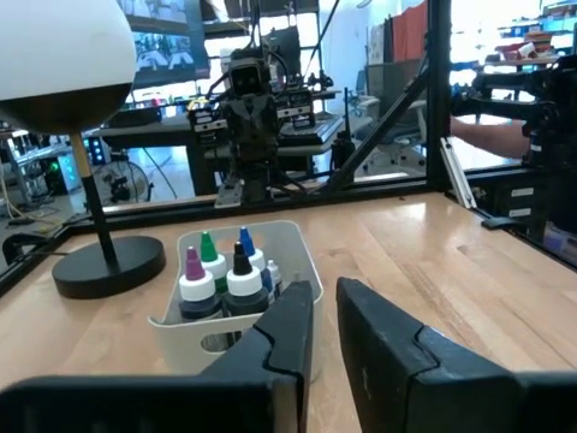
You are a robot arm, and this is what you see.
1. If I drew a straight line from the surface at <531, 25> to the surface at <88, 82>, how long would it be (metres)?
It comes to 4.77 metres.
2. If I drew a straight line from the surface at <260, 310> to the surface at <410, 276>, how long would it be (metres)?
It comes to 0.25 metres.
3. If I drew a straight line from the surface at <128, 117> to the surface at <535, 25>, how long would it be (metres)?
It comes to 4.34 metres.
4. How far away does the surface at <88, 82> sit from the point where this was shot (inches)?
The camera is 17 inches from the surface at <88, 82>.
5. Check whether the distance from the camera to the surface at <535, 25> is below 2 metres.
no
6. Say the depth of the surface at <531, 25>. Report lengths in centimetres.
Roughly 394 centimetres.
